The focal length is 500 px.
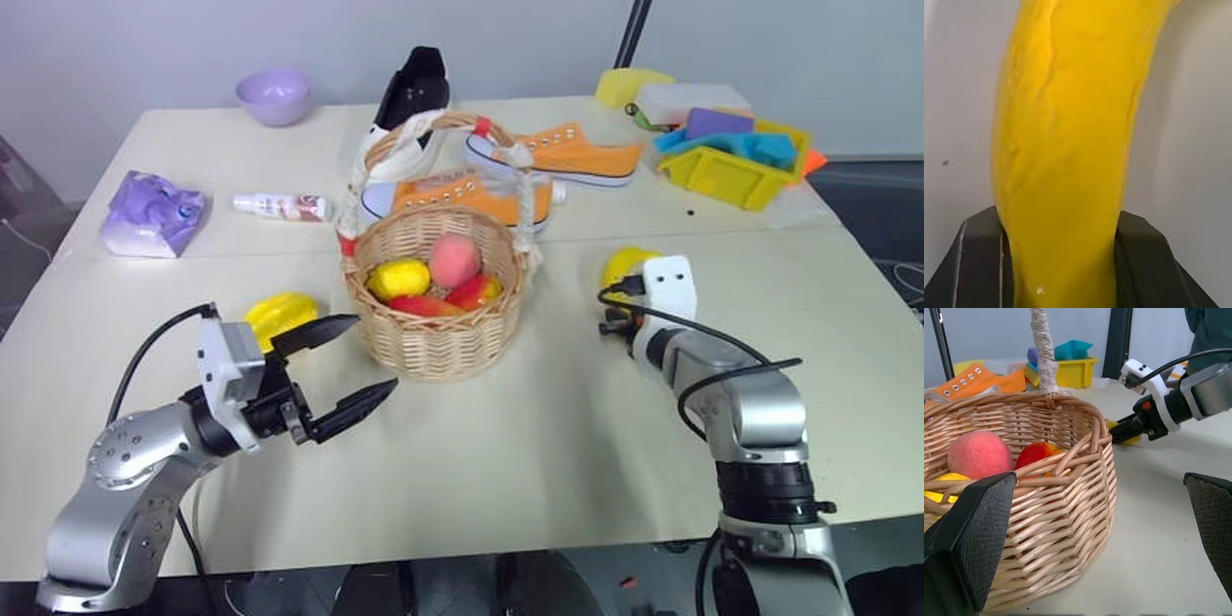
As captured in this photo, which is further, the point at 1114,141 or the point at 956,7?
the point at 956,7

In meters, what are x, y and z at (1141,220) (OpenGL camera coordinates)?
(0.009, -0.010, -0.077)

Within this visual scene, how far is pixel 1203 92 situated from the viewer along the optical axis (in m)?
0.12

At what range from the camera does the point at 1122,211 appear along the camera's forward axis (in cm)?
7.9

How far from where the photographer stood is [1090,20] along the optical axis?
78 millimetres

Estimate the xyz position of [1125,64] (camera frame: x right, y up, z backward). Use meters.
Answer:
(0.007, 0.014, -0.080)

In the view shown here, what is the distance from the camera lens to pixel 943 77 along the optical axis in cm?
11.0

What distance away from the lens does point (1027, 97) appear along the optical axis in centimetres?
7.2

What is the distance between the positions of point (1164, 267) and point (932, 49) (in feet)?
0.24

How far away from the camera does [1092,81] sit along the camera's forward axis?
75 mm

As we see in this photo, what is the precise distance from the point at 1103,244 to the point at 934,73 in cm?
6.1

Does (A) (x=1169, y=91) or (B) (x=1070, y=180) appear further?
(A) (x=1169, y=91)

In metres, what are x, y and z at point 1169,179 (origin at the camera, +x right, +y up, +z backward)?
(0.019, -0.005, -0.107)

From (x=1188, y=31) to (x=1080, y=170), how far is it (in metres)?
0.07

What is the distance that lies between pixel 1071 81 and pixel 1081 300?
31 millimetres

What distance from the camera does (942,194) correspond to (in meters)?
0.10

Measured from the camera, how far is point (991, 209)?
76 millimetres

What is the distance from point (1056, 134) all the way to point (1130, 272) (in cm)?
2.1

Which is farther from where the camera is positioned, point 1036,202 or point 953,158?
point 953,158

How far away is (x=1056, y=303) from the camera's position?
66 mm

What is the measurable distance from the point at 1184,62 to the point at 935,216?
0.07 metres
